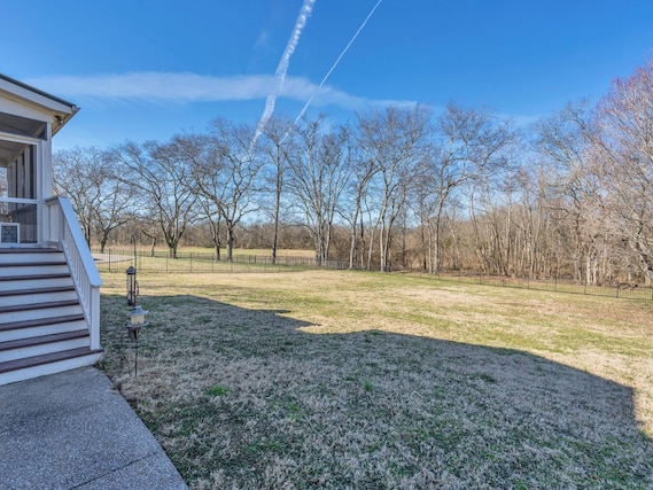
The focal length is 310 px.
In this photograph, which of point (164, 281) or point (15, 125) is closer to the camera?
point (15, 125)

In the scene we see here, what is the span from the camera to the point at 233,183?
1043 inches

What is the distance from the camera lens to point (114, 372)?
337 centimetres

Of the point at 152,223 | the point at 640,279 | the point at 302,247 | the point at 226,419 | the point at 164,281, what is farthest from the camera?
the point at 302,247

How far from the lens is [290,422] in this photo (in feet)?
8.66

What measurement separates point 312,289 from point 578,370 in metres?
8.48

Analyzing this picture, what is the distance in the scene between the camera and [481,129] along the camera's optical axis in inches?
792

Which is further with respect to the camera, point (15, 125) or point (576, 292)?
point (576, 292)

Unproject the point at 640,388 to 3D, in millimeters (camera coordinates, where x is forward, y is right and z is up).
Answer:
(3973, 3909, -1786)

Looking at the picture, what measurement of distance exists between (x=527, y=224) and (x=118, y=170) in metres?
33.4

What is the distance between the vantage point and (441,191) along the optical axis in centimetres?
2139

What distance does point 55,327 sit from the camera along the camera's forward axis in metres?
3.46

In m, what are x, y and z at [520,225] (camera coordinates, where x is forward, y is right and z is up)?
(23.20, 14.19, 1.43)

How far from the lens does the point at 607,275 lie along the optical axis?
17.0m

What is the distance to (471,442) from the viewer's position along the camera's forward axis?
253 centimetres

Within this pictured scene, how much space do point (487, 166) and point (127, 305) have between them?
21.2 meters

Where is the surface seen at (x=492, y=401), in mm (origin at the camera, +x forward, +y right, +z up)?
(3320, 1744, -1640)

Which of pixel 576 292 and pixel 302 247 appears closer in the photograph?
pixel 576 292

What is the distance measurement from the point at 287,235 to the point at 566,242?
23336mm

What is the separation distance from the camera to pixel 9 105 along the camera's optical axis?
165 inches

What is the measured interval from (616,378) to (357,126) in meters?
21.1

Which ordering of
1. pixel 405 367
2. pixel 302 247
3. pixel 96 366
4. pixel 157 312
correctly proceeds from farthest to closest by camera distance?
1. pixel 302 247
2. pixel 157 312
3. pixel 405 367
4. pixel 96 366

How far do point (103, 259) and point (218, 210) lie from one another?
355 inches
